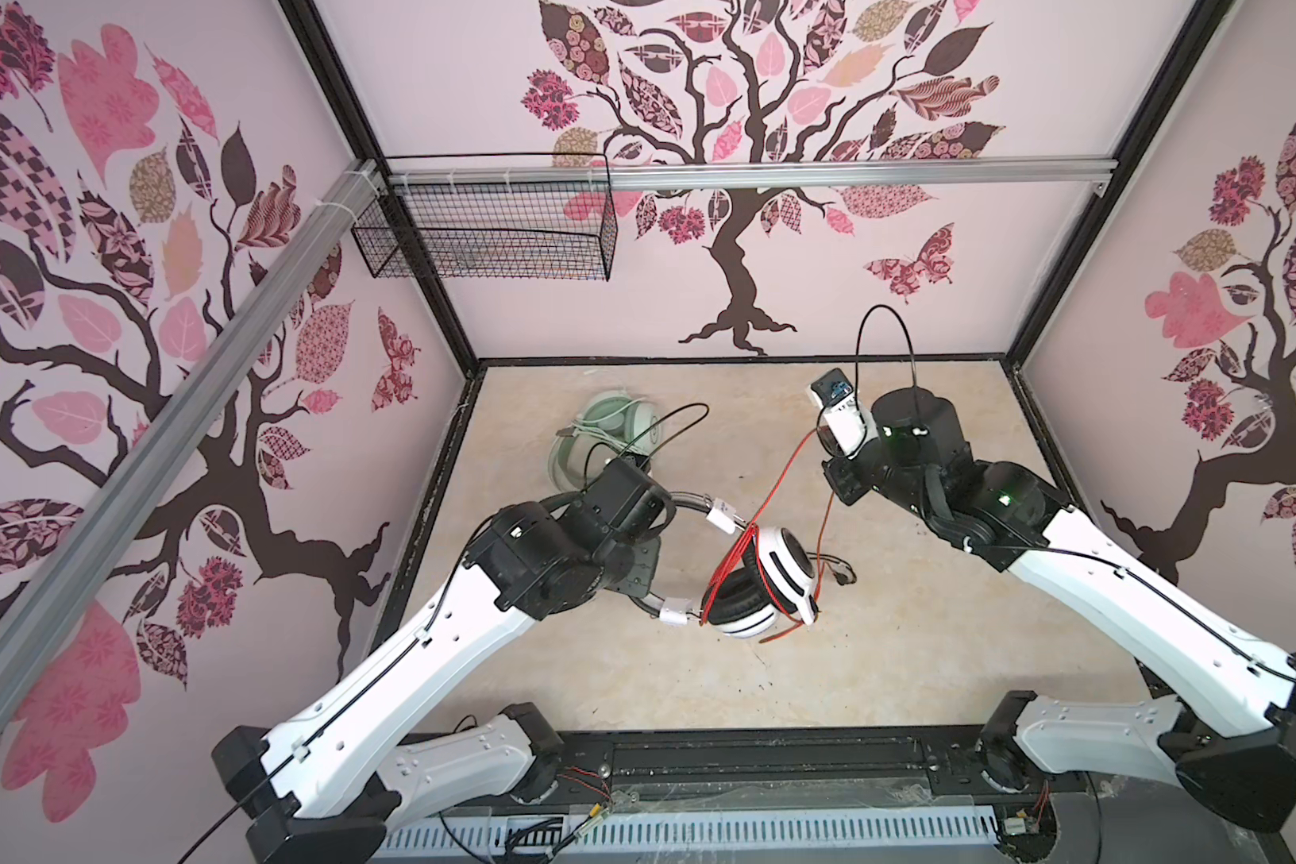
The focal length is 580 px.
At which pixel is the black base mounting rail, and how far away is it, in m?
(664, 770), 0.769 m
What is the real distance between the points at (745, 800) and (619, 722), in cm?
19.4
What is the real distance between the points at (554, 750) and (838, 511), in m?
0.57
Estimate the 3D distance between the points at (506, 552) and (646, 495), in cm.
12.6
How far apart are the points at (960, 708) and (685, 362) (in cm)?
78.9
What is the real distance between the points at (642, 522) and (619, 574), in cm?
7.2
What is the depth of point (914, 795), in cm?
73.6
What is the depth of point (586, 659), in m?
0.85
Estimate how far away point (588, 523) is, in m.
0.50
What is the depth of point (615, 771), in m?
0.76
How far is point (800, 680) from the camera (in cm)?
82.7
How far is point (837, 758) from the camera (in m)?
0.78
